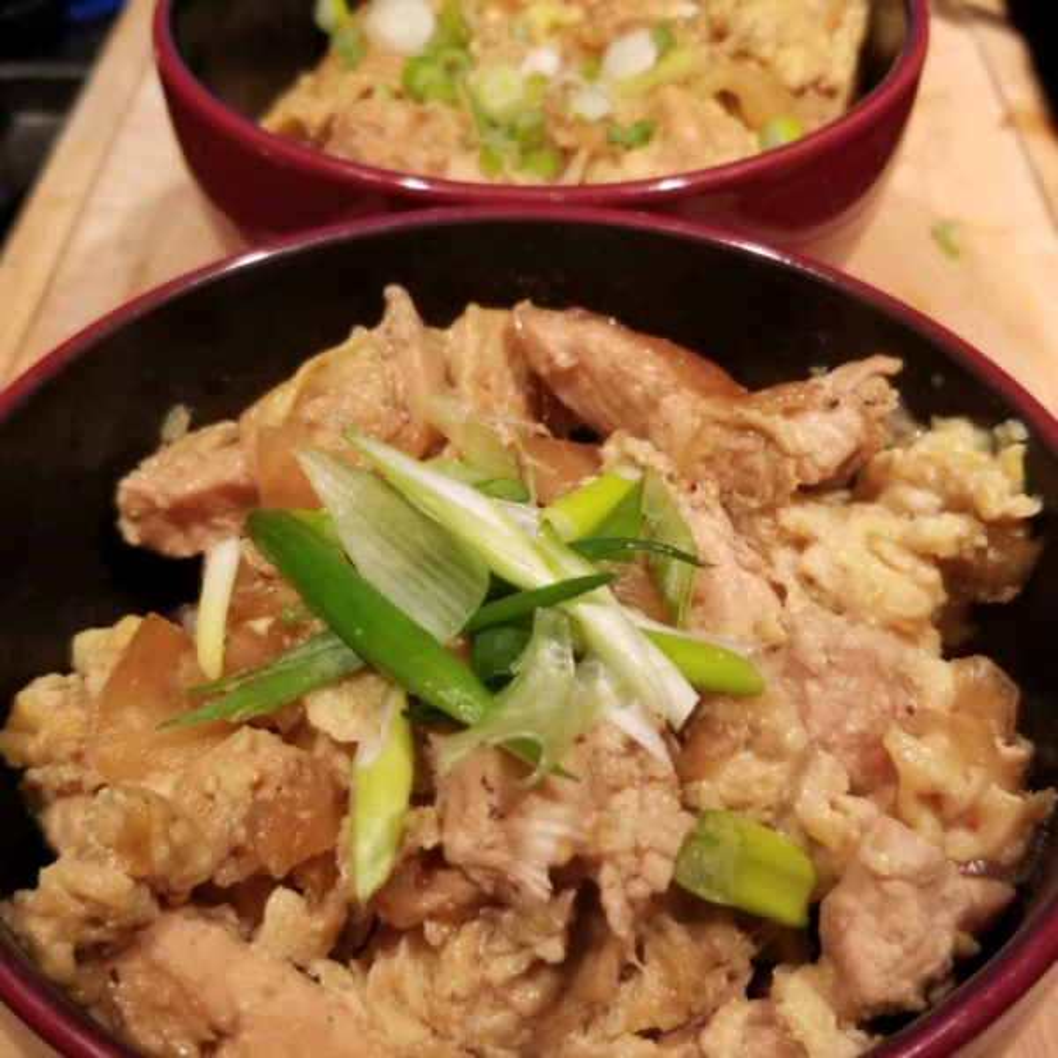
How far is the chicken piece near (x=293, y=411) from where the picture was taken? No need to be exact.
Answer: 0.27 m.
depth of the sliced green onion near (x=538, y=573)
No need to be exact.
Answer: 0.23 m.
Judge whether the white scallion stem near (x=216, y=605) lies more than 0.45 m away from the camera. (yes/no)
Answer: No.
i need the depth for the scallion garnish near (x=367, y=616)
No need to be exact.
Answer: 0.22 m.
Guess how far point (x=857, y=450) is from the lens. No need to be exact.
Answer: 0.25 m.
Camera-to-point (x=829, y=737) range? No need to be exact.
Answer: 0.23 m.
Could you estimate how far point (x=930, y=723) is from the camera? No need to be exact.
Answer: 0.23 m.
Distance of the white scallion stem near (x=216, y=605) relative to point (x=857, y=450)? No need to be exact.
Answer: 0.09 m.
